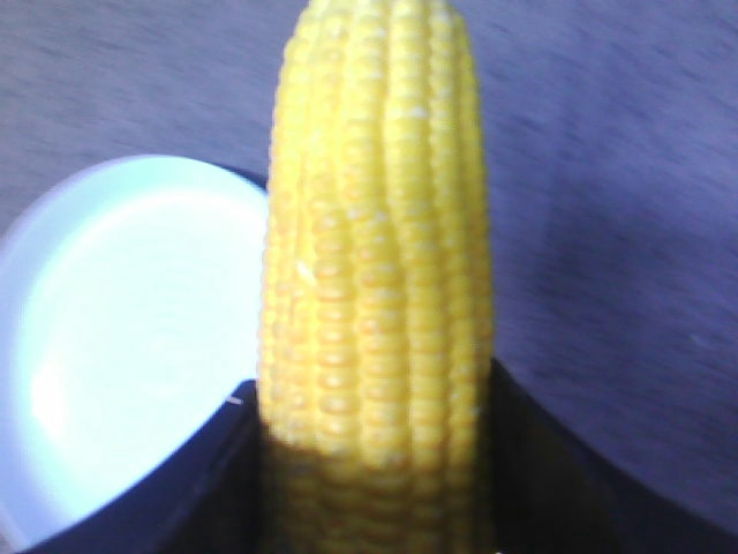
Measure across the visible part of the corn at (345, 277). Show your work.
Actual size ~ 3.9 cm
Opposite edges: (264, 277), (490, 277)
Apparent size = 490 - 264 = 226 px
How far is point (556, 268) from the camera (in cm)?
22.4
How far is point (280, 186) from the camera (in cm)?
10.0
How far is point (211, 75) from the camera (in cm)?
28.7
